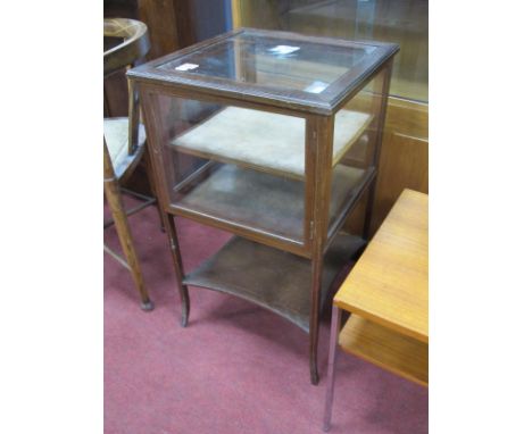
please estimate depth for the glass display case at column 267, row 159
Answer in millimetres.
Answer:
Approximately 1430 mm.
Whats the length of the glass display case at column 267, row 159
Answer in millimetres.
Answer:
around 799 mm
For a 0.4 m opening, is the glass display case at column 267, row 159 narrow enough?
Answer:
No.
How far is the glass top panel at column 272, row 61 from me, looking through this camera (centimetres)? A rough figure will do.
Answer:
Maybe 145 cm.
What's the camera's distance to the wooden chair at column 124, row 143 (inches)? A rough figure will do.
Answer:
The depth is 72 in.
